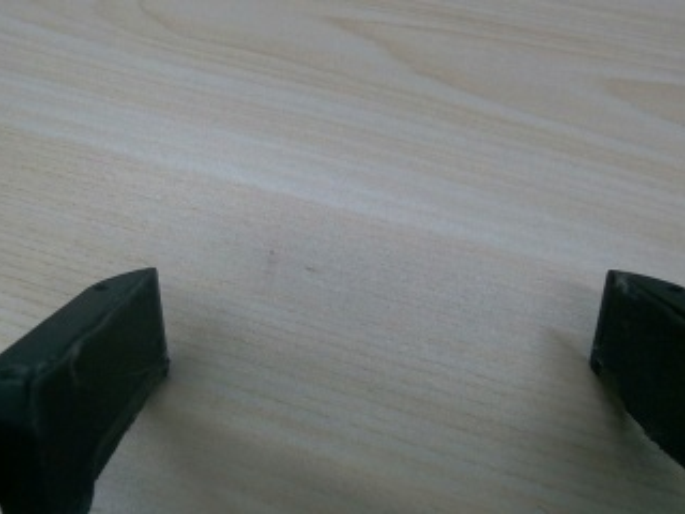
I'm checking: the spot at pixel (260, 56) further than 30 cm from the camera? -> no
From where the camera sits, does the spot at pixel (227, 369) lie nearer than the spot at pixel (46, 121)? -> yes
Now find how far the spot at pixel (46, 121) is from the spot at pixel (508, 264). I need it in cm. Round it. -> around 14 cm
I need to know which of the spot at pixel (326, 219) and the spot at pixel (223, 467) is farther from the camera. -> the spot at pixel (326, 219)
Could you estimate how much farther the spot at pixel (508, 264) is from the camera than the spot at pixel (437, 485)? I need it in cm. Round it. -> around 2 cm
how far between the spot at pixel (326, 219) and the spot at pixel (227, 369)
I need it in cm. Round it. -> around 4 cm
